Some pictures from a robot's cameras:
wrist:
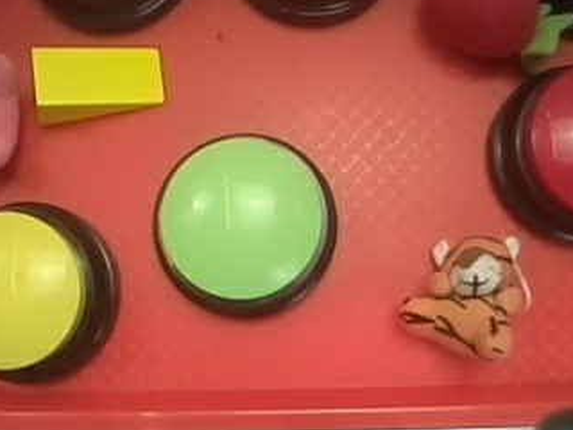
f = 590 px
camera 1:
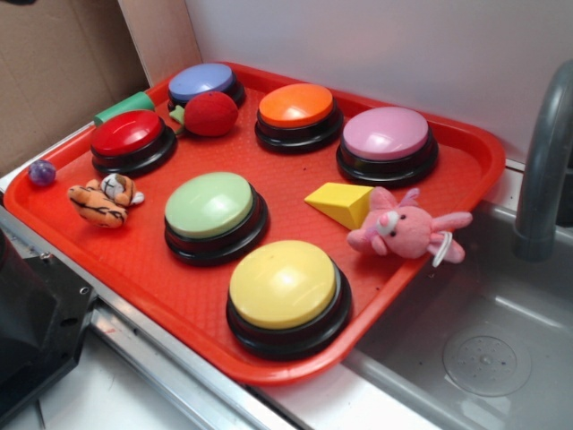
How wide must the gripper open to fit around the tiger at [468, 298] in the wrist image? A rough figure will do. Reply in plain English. 0.04 meters, roughly.
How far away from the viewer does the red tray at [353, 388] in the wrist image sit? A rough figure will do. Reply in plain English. It's about 0.29 meters away.
